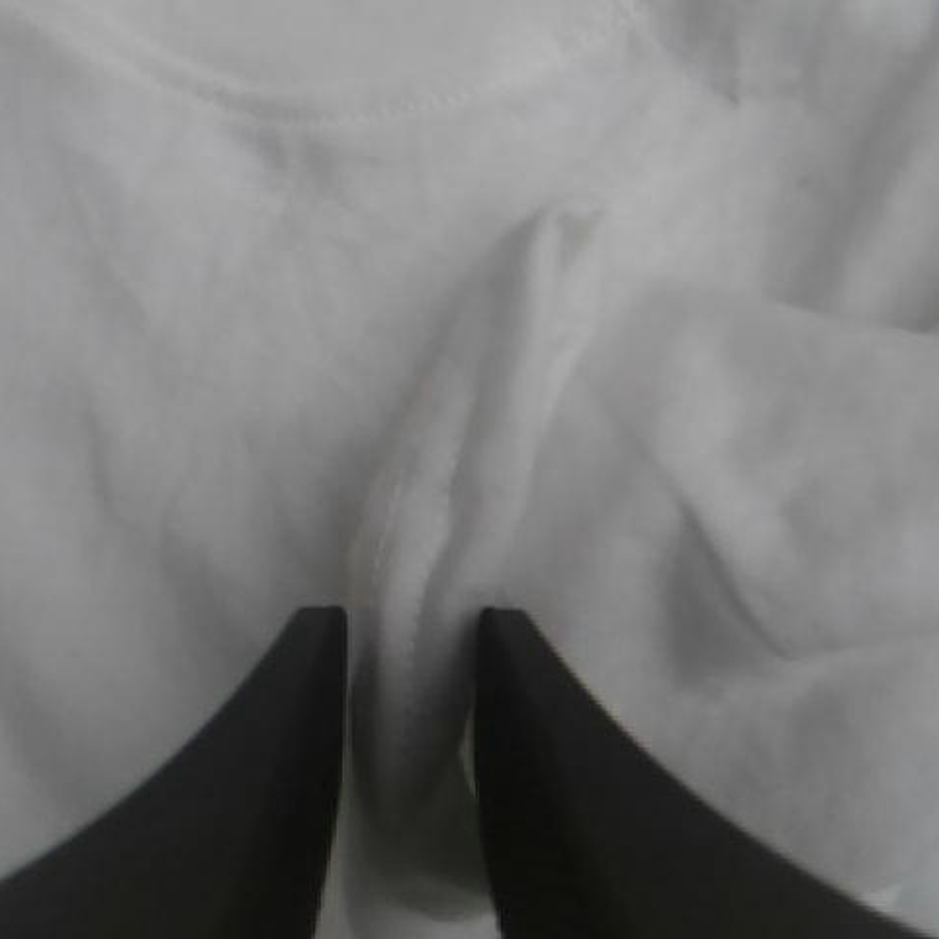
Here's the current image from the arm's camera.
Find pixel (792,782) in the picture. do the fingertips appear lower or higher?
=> Higher
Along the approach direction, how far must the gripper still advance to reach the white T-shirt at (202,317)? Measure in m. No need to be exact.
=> 0.05m
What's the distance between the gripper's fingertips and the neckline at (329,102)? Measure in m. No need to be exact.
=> 0.09m
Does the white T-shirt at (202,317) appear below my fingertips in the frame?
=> No
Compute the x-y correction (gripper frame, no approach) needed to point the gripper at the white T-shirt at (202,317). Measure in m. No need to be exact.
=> Left: 0.03m / up: 0.03m
